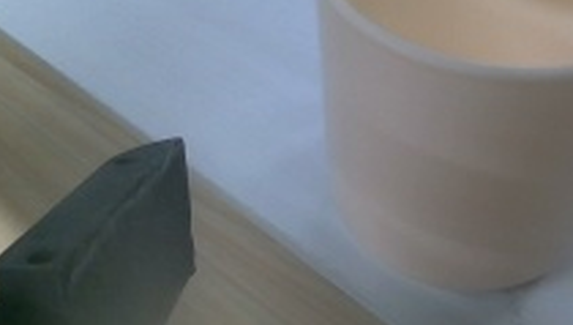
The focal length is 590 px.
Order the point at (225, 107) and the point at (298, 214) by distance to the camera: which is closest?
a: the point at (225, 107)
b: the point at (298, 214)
b
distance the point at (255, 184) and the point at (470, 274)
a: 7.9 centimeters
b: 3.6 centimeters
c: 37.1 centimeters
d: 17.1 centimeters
a
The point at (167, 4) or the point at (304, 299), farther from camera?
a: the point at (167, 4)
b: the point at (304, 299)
a
